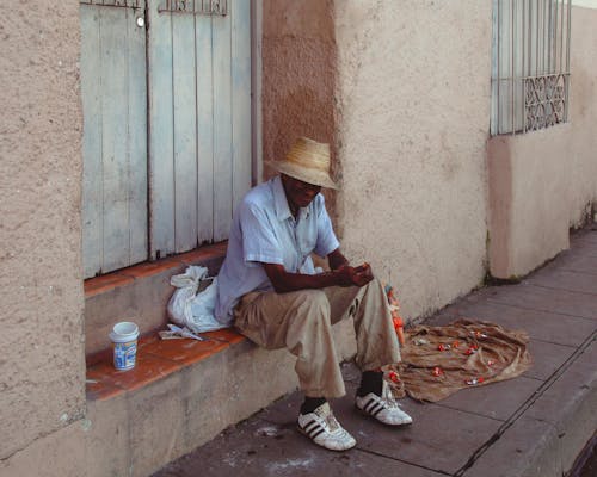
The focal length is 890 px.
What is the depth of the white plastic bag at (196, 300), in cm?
410.5
